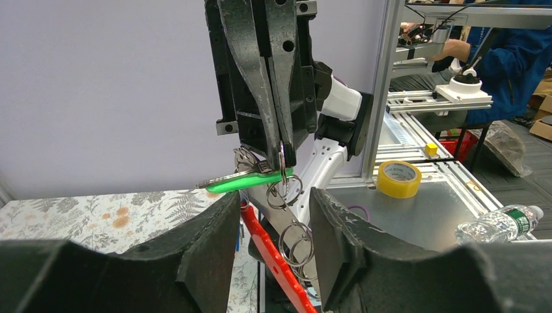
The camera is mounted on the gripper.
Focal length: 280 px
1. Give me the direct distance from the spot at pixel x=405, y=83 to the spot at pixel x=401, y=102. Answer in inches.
roughly 10.1 inches
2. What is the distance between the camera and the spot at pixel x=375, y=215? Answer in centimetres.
I'd say 67.0 centimetres.
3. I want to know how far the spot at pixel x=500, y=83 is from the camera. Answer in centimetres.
The spot at pixel x=500, y=83 sits about 114.7 centimetres away.
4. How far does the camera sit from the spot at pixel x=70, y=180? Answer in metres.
Approximately 0.769 metres.
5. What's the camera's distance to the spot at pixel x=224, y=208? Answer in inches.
The depth is 4.4 inches.
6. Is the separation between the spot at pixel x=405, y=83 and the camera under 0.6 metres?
no
